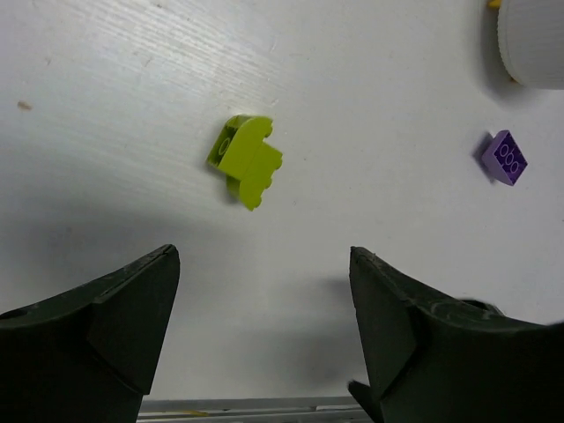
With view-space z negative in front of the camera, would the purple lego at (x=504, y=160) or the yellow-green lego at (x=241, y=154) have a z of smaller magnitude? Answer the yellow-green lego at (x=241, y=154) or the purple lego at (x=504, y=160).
the yellow-green lego
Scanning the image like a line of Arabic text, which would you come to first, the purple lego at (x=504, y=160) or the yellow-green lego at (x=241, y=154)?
the purple lego
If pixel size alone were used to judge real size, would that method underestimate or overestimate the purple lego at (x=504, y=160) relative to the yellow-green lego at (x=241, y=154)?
underestimate
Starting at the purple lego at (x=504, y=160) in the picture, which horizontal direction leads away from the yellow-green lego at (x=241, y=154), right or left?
right
